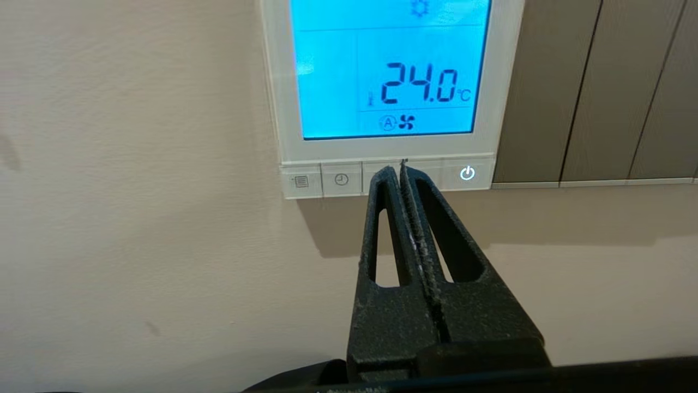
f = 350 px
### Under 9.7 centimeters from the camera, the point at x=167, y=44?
No

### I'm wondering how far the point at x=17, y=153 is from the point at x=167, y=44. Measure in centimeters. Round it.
8 centimeters

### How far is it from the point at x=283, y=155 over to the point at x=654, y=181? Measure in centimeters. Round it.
15 centimeters

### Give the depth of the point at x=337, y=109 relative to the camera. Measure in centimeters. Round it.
13 centimeters

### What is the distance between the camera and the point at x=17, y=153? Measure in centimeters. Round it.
14 centimeters

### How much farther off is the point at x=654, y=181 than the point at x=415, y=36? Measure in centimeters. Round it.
3 centimeters

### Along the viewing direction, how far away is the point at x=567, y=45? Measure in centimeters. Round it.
12 centimeters

